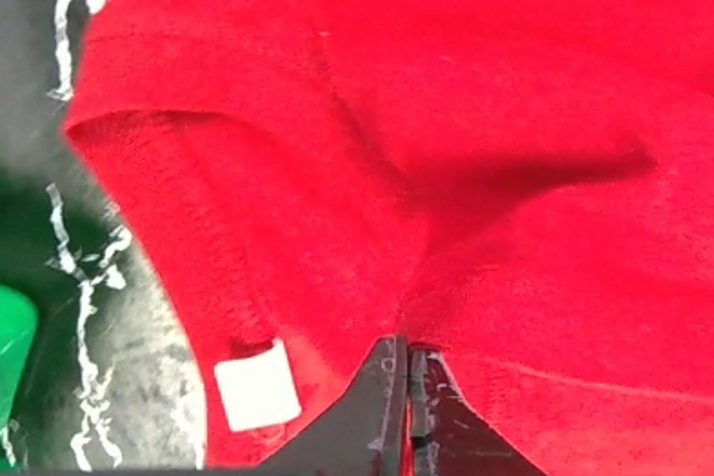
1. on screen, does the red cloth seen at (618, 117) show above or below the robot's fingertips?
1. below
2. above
2. above
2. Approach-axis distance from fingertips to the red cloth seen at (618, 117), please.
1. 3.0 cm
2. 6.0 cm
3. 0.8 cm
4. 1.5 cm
2. 6.0 cm
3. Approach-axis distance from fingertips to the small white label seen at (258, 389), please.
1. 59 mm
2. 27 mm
2. 27 mm
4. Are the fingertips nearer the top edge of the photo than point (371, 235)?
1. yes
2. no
2. no
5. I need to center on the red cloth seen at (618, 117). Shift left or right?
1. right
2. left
1. right
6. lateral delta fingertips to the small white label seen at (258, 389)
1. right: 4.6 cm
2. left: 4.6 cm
2. left: 4.6 cm
